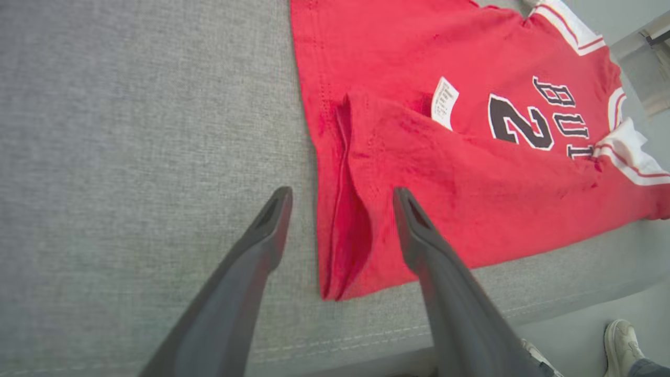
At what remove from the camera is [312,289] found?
12.6cm

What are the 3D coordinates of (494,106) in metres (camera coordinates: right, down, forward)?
(0.124, -0.058, 0.195)

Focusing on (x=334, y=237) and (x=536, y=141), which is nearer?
(x=334, y=237)

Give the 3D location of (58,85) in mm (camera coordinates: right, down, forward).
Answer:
(-113, -39, 98)

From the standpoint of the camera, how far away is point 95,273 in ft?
0.312

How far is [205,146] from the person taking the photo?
11.6 centimetres

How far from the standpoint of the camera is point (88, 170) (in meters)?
0.098

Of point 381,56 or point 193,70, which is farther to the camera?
point 381,56

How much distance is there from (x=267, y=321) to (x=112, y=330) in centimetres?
6.0

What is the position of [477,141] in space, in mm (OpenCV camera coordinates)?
(98, -27, 174)

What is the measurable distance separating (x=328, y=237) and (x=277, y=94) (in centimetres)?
7.9

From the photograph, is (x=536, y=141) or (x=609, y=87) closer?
(x=536, y=141)

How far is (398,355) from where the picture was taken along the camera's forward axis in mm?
138

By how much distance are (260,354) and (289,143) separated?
0.329 feet

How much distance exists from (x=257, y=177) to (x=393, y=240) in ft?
0.260

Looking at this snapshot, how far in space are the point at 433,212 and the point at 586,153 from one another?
20.6cm

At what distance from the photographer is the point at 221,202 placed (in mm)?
115

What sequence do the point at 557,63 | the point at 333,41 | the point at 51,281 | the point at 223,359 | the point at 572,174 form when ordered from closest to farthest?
1. the point at 223,359
2. the point at 51,281
3. the point at 333,41
4. the point at 572,174
5. the point at 557,63

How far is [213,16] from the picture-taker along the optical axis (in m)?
0.130

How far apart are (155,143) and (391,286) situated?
13.5 centimetres

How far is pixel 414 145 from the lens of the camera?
0.148 metres

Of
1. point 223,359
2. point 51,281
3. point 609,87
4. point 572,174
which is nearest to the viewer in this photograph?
point 223,359

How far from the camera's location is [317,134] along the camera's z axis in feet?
0.444
